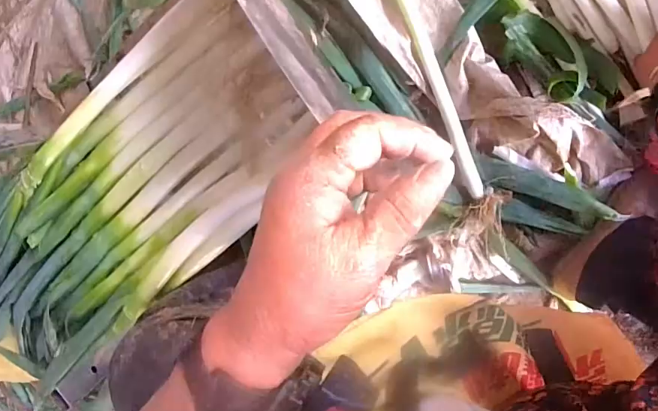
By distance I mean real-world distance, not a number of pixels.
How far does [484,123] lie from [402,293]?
11.64 inches

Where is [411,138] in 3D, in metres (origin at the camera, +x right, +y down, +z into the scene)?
(0.039, -0.032, 0.220)

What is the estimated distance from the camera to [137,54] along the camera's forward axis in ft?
1.605

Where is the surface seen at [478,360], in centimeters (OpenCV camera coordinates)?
(14.9, 16.4, 44.5)

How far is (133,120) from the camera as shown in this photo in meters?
0.537

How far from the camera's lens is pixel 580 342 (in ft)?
1.355

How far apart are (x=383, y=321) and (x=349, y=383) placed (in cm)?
18.2

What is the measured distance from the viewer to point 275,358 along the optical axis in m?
0.203

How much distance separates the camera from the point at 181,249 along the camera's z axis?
0.530 metres

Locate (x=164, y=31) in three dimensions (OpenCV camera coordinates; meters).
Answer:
(-0.199, -0.190, 0.481)

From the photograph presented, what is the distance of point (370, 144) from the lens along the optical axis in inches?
8.42

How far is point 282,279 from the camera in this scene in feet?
0.631

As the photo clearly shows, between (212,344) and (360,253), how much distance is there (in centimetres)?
8.7

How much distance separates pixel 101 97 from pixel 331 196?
44.3cm

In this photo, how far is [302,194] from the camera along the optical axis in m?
0.199

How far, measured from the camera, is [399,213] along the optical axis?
0.198 metres
